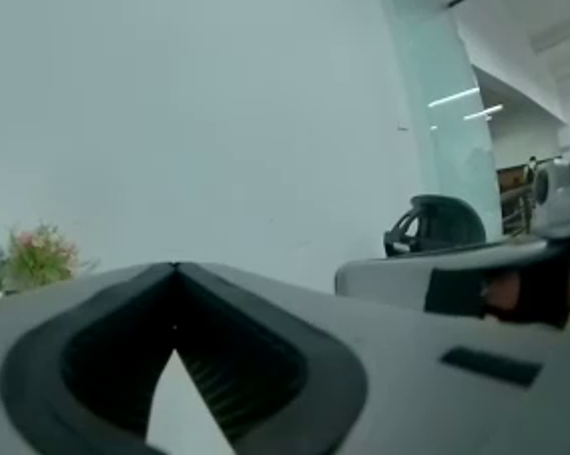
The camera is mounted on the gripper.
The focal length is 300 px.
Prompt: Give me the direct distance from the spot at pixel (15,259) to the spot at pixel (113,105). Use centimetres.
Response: about 45.9 centimeters

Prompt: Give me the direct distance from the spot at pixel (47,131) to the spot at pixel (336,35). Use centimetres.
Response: about 123.6 centimeters

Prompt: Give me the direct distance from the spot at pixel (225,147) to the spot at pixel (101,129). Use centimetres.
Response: about 36.8 centimeters

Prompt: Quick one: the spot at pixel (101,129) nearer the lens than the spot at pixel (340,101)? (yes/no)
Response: yes

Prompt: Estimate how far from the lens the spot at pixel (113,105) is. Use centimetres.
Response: about 65.4 centimeters

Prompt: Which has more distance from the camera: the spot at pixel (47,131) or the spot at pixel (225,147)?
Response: the spot at pixel (225,147)

